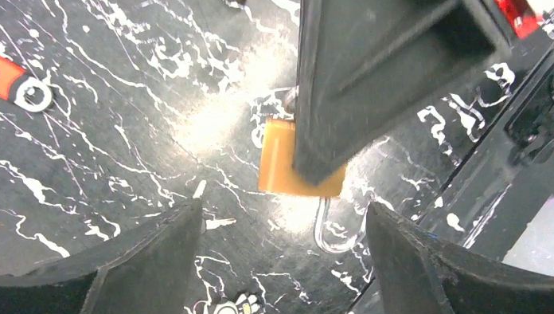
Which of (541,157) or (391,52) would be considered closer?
(391,52)

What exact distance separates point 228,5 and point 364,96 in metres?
0.30

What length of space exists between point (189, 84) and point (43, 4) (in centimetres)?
16.2

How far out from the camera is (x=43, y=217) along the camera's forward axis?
1.147 ft

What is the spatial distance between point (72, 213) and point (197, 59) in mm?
204

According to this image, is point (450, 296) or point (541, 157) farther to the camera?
point (541, 157)

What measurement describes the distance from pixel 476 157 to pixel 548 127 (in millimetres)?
101

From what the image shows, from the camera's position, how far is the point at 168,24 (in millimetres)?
370

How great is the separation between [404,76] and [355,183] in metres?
0.28

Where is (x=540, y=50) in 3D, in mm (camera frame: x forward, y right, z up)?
(431, 338, 137)

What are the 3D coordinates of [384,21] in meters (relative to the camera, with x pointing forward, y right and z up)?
(0.112, 0.035, 0.044)

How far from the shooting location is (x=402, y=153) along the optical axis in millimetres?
403

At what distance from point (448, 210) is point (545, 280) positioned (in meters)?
0.38

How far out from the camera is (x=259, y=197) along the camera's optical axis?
14.93 inches

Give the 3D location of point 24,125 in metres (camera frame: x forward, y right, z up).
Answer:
(0.349, -0.253, 0.031)

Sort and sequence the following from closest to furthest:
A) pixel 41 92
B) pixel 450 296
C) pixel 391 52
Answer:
1. pixel 450 296
2. pixel 391 52
3. pixel 41 92

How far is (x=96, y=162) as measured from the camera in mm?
358

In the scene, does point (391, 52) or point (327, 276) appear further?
point (327, 276)

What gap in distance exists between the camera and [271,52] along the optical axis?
384mm

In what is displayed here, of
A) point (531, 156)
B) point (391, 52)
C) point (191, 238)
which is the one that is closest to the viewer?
point (391, 52)

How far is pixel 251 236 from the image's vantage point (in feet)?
1.24

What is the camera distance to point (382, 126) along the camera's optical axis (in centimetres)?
12.7

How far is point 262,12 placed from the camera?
1.259 ft
